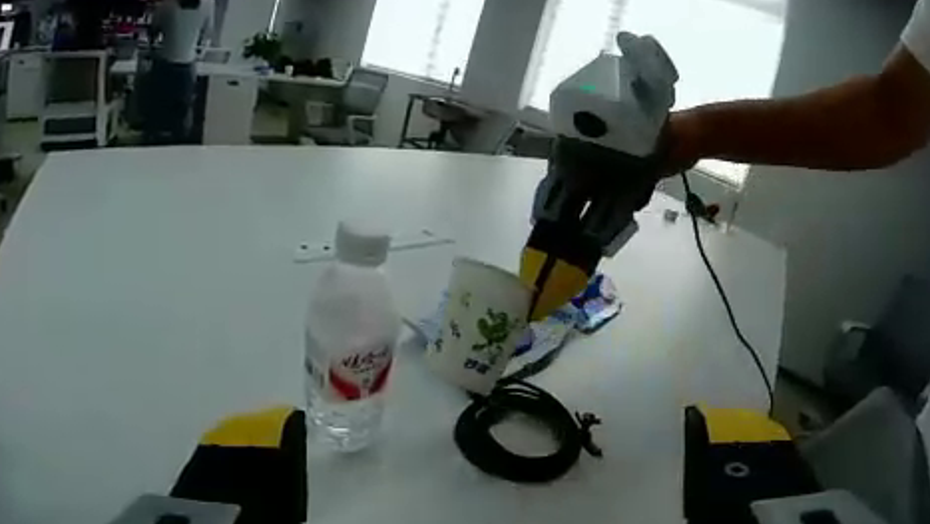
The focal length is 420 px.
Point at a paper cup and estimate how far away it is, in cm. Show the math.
Location: (488, 323)
Endpoints: (460, 387), (499, 267)
Apparent span = sqrt((499 - 460)^2 + (387 - 267)^2) = 126 px
Real span: about 8.4 cm
Distance from the camera = focal length * real span / apparent span = 420 * 8.4 / 126 = 28.0 cm
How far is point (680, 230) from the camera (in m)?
1.360
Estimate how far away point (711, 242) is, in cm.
131.7
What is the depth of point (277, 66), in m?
3.134
